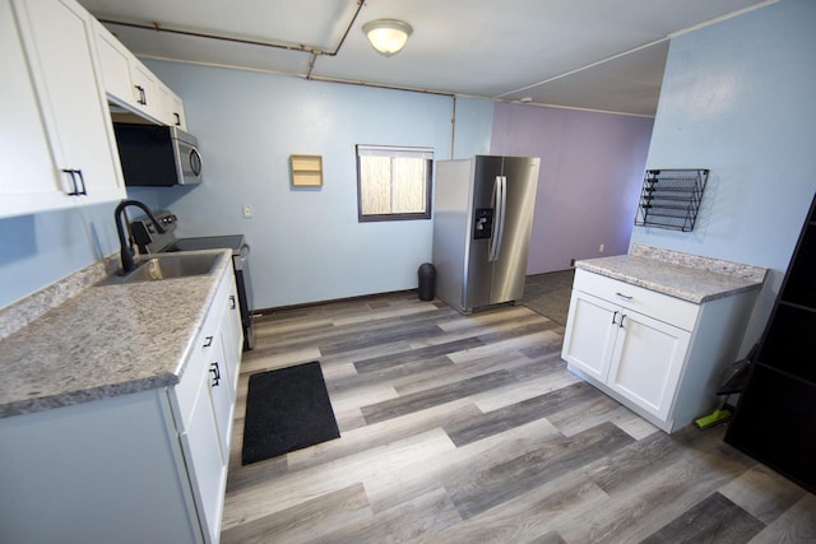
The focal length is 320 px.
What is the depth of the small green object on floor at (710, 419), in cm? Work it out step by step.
Endpoints: (696, 426), (730, 410)
Actual span ≈ 24.2 cm
Apparent span = √((730 - 696)² + (426 - 410)²) = 38 px
Distance from the camera = focal length × actual span / apparent span = 320 × 24.2 / 38 = 203.8 cm
